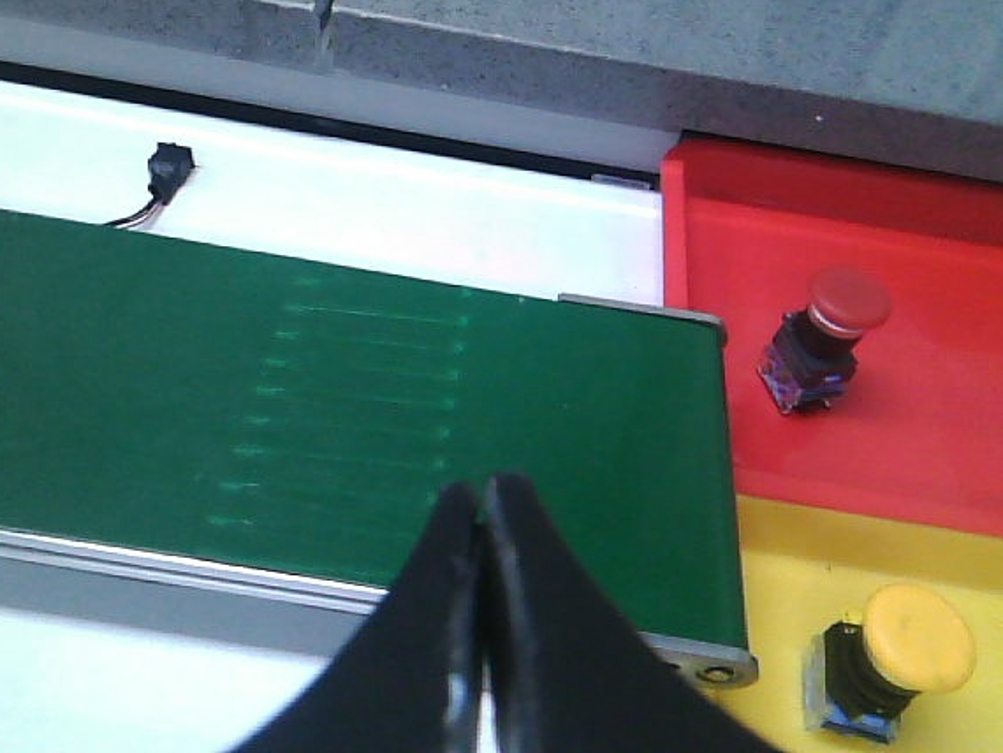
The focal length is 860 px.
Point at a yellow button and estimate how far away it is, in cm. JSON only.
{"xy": [917, 639], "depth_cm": 29.2}
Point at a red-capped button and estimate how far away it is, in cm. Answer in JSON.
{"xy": [852, 303], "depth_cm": 39.1}
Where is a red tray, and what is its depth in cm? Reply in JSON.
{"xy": [933, 440], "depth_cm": 43.5}
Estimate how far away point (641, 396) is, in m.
0.355
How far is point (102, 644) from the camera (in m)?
0.338
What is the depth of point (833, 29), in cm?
52.0
